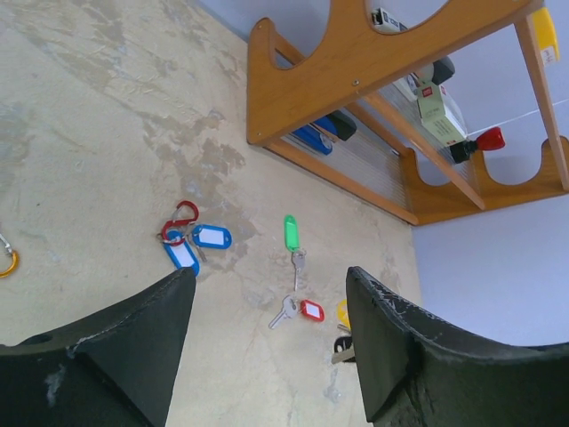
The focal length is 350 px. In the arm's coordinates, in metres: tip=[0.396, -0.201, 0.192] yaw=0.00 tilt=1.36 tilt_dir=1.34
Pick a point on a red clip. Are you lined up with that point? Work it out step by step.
Red clip: pixel (172, 222)
Where the gripper would land if lowered vertically: (97, 315)
Error right in the image ≈ 0.044 m
Error up in the image ≈ 0.086 m
Image right, in the arm's axes = (cos(yaw), sin(yaw)) = (cos(0.00), sin(0.00)) = (1.000, 0.000)
Image up, in the arm's axes = (-sin(yaw), cos(yaw)) = (0.000, 1.000)
Move = error right · image right + error up · image up = 0.044 · (1.000, 0.000) + 0.086 · (0.000, 1.000) = (0.044, 0.086) m
Target = tip + move = (0.396, -0.201) + (0.044, 0.086) = (0.440, -0.115) m
Length of the move = √(0.044² + 0.086²) = 0.097 m
Lined up (within 0.02 m)? 0.097 ≥ 0.02, so no
